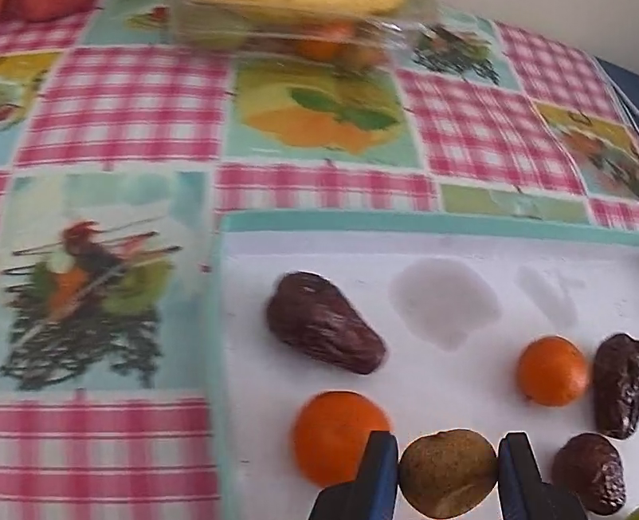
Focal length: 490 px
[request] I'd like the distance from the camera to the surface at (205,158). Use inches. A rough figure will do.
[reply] 10in
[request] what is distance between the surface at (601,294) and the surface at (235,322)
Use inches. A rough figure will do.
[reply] 9in
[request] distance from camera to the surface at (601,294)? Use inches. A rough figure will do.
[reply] 11in
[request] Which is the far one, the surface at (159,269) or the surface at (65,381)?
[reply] the surface at (159,269)
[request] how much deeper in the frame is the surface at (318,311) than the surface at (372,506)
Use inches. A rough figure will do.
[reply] 5in
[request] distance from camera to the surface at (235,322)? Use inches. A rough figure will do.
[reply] 8in
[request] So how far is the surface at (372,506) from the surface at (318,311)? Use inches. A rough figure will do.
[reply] 5in
